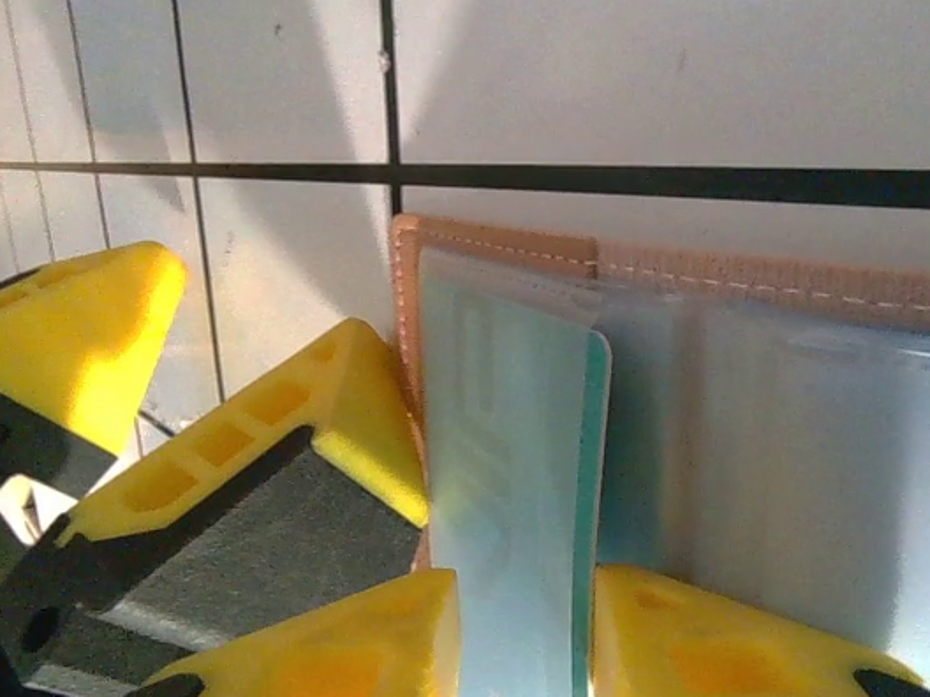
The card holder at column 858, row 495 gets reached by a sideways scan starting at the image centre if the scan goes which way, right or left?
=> Right.
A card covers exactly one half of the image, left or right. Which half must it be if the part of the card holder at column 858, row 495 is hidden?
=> Right.
